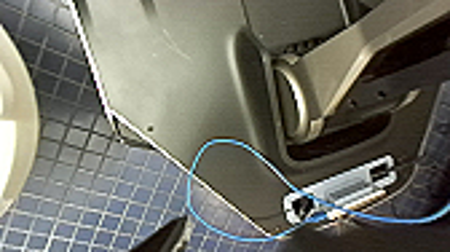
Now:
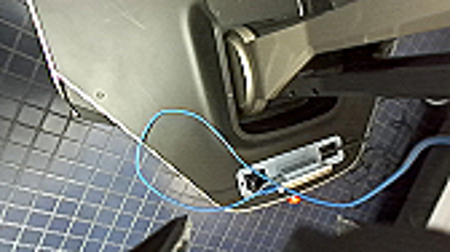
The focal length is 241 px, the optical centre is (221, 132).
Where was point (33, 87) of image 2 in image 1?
[78, 109]
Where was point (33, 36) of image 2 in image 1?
[79, 63]
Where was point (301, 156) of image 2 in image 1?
[350, 180]
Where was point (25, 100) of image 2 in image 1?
[71, 122]
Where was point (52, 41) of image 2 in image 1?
[105, 78]
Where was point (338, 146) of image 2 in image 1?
[390, 167]
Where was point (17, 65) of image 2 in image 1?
[64, 89]
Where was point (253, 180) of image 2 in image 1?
[301, 205]
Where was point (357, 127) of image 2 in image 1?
[410, 146]
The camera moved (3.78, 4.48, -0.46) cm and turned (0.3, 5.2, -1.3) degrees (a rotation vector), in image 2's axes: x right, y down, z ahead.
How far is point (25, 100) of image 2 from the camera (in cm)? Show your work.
In image 1: (71, 122)
Lens distortion: small
With the camera's turn undone = (71, 122) rotated by (-0.3, -5.2, 1.3) degrees = (39, 119)
Parallax in y = 119 - 100 = 19 px
Pixels from centre = 119 - 132 = -13 px
Depth = (focal length * move down - pixels from centre * move ahead) / parallax = (241 * 4.48 - (-13) * (-0.46)) / 19 = (1079.68 - 5.98) / 19 = 1073.7 / 19 = 56.5 cm
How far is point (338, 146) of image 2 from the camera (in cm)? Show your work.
In image 1: (390, 167)
Lens distortion: small
With the camera's turn undone = (390, 167) rotated by (-0.3, -5.2, 1.3) degrees = (359, 170)
Parallax in y = 170 - 146 = 24 px
Pixels from centre = 170 - 132 = 38 px
Depth = (focal length * move down - pixels from centre * move ahead) / parallax = (241 * 4.48 - 38 * (-0.46)) / 24 = (1079.68 - (-17.48)) / 24 = 1097.16 / 24 = 45.7 cm
